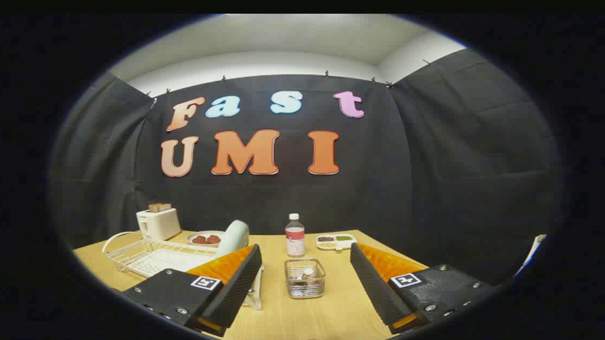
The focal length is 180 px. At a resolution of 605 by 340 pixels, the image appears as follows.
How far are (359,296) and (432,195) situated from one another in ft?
2.402

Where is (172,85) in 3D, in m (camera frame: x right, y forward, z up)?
(-1.032, 0.974, 0.826)

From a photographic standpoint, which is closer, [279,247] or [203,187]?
[279,247]

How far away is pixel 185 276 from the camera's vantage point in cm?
6.2

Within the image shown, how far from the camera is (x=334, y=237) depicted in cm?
67.0

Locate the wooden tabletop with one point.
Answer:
(322, 318)

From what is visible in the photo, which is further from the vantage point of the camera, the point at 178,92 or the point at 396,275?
the point at 178,92

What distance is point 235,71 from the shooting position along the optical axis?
103.4cm

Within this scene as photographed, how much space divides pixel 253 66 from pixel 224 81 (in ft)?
1.010

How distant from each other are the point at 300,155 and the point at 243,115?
410 mm

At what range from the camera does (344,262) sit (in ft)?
1.476

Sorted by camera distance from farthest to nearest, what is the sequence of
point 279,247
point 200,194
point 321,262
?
1. point 200,194
2. point 279,247
3. point 321,262

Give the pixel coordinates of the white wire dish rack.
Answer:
[152, 254]

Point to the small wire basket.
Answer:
[304,279]

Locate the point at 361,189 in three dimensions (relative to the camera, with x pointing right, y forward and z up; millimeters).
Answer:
(301, 867, -110)

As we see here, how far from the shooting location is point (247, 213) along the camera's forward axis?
2.666 feet

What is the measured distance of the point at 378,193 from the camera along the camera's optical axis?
855 millimetres

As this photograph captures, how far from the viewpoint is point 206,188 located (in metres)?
0.819

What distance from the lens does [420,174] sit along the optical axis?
2.645ft

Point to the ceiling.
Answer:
(300,35)

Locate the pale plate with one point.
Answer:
(234, 237)

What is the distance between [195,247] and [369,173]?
85.4cm
